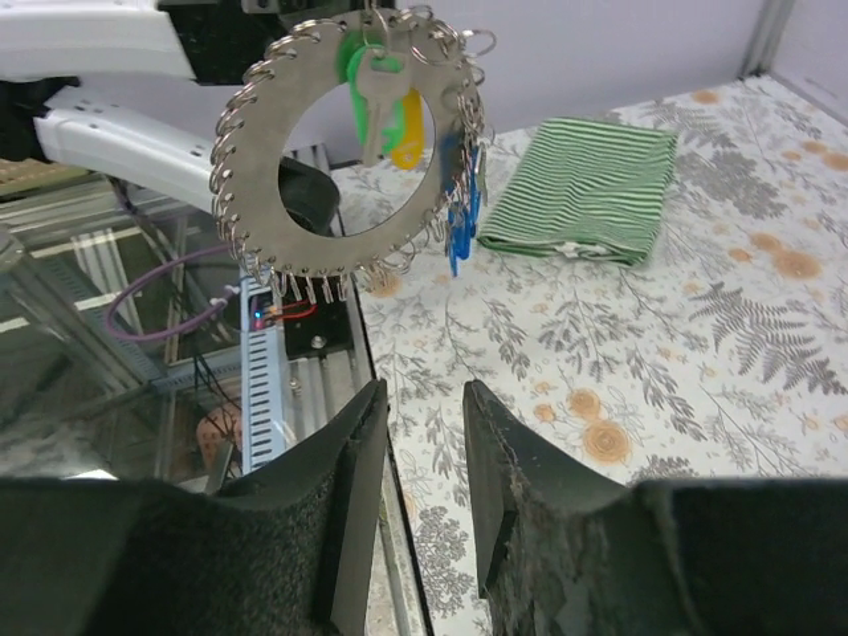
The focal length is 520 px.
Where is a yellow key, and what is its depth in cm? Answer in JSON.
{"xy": [407, 151], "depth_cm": 24.3}
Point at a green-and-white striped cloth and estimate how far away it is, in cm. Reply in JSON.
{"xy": [584, 195], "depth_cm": 64.6}
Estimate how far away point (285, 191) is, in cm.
47.8
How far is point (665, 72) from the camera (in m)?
0.835
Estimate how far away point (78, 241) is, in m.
0.714
